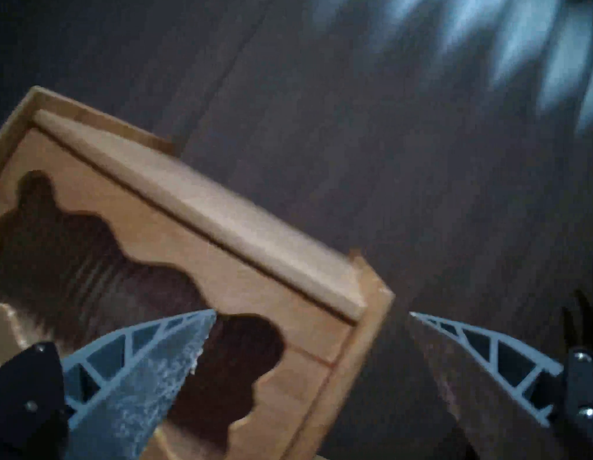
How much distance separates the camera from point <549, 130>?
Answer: 931 mm.
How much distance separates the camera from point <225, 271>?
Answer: 222 mm.
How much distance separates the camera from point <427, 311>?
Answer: 985 mm.
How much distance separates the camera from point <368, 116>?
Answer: 1027 mm.
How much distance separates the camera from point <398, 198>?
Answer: 1004 mm.
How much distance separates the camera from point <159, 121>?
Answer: 1076 mm.
